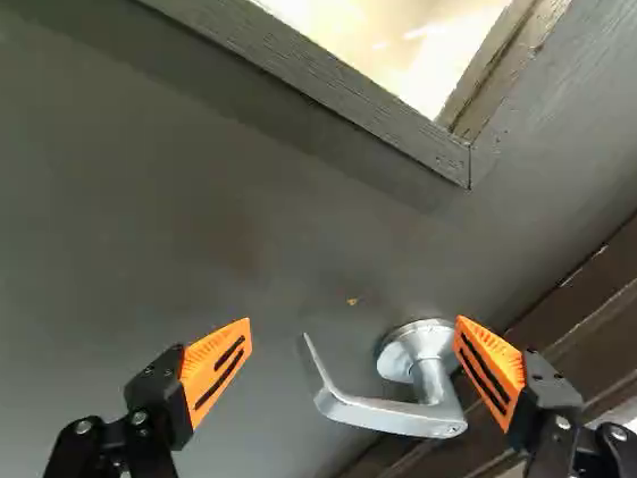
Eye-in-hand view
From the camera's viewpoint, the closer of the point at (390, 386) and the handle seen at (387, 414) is the handle seen at (387, 414).
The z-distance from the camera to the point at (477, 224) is 7.1 inches.
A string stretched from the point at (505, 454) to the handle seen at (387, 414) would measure 5.3 inches.
